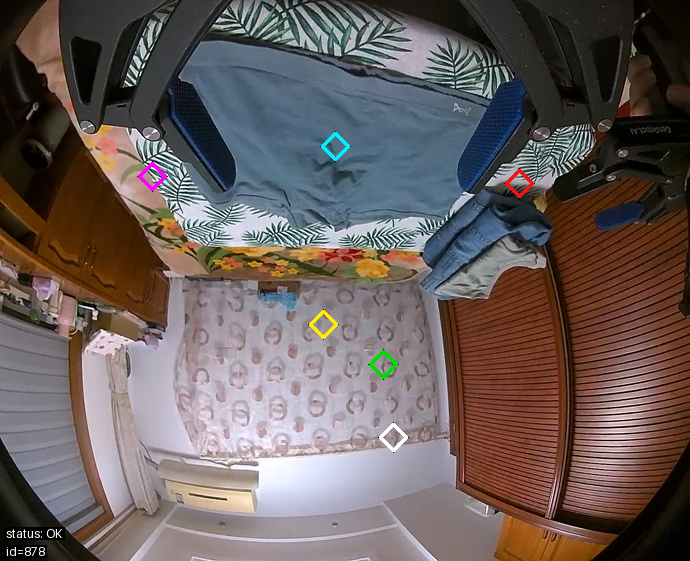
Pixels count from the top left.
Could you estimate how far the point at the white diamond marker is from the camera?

Around 1.91 meters.

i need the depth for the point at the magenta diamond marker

Maybe 0.29 meters.

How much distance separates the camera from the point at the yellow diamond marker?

About 2.10 meters from the camera.

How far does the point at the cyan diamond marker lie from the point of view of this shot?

Maybe 0.29 meters.

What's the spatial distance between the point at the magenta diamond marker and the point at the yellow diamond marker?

Looks like 1.90 meters.

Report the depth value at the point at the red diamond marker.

Its depth is about 0.37 meters.

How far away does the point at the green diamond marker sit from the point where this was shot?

2.10 meters or so.

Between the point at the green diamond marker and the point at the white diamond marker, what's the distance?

0.67 meters or so.

